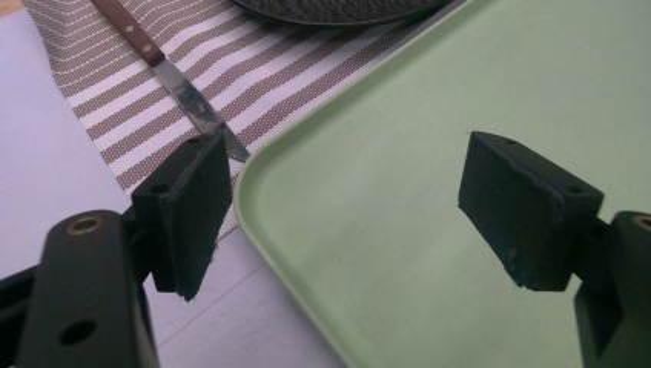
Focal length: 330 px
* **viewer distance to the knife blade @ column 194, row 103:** 20.7 centimetres
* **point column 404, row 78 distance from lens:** 19.9 centimetres
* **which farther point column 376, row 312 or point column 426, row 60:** Point column 426, row 60
